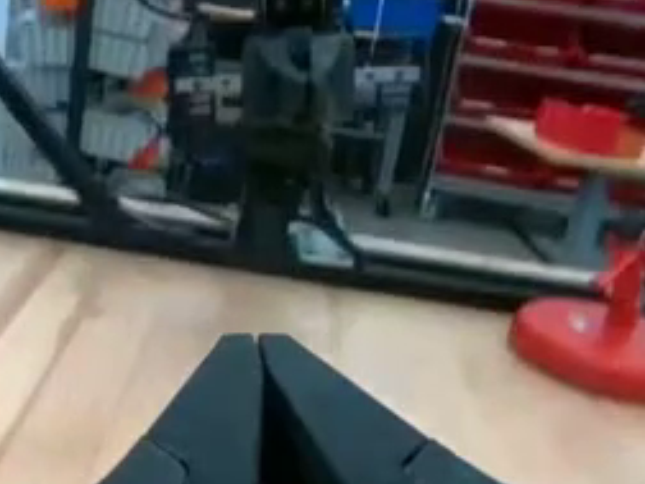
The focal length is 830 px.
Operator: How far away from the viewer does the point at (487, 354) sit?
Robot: 68.4 centimeters or so.
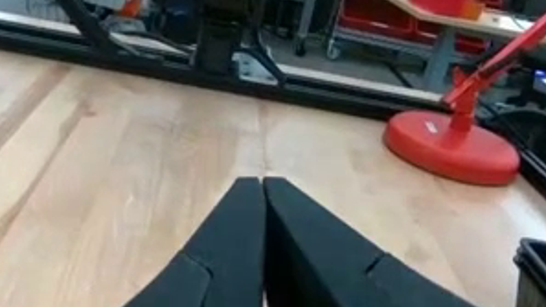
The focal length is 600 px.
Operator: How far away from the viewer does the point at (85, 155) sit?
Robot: 51.2 centimeters or so.
